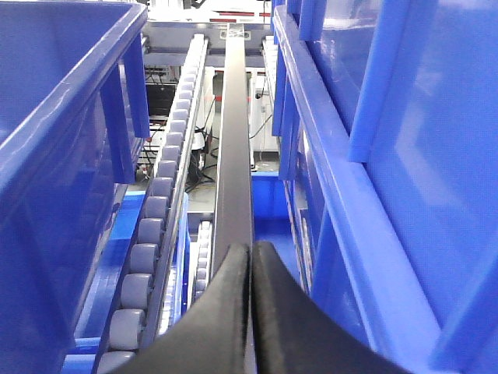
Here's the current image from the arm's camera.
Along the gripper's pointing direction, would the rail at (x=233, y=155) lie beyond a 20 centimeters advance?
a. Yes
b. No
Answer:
a
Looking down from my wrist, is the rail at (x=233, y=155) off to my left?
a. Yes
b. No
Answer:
a
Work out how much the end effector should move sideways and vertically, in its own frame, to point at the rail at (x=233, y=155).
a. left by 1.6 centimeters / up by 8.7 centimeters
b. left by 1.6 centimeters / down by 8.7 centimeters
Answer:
b
